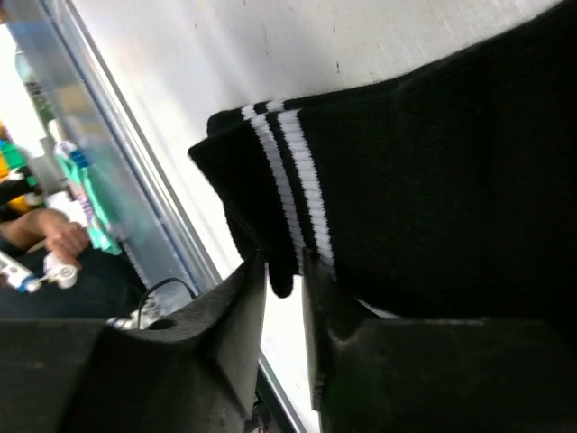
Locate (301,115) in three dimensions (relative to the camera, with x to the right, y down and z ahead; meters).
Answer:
(0.002, -0.031, 0.110)

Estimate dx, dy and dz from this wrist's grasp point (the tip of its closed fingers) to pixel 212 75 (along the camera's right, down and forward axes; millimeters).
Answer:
(-33, -82, 12)

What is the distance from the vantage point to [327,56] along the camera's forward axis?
10.3cm

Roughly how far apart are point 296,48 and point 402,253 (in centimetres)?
7.2

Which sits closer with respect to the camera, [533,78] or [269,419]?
[533,78]

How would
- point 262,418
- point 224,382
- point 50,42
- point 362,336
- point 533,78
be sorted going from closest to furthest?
point 362,336 → point 533,78 → point 224,382 → point 262,418 → point 50,42

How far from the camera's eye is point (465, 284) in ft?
0.30

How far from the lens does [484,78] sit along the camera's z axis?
6.7cm

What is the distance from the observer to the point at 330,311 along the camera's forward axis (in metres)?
0.09

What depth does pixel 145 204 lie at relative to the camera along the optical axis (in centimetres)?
37.4

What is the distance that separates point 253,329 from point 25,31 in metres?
0.70

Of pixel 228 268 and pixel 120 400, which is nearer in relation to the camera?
pixel 120 400

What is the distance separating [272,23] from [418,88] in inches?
2.49

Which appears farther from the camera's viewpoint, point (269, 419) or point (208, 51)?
point (269, 419)

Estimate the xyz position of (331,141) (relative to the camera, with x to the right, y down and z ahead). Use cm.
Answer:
(1.1, -2.2, 10.6)

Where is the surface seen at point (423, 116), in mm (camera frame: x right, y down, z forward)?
(28, -21, 77)

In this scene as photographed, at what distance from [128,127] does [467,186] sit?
0.31 meters

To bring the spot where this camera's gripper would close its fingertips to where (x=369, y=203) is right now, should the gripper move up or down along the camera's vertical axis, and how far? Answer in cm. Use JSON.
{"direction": "up", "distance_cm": 2.2}

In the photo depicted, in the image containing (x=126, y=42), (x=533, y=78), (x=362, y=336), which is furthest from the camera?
(x=126, y=42)

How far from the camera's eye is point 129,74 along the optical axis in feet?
0.84

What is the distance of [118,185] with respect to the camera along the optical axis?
1.622 feet

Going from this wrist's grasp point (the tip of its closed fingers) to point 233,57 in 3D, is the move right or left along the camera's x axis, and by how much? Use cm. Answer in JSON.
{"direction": "left", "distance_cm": 2.0}

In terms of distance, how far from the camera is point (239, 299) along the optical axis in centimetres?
10.6

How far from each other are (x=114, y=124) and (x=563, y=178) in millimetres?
374

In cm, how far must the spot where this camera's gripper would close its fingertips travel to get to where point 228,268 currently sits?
12.8

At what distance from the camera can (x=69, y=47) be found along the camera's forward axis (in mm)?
361

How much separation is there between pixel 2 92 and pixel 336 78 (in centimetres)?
187.9
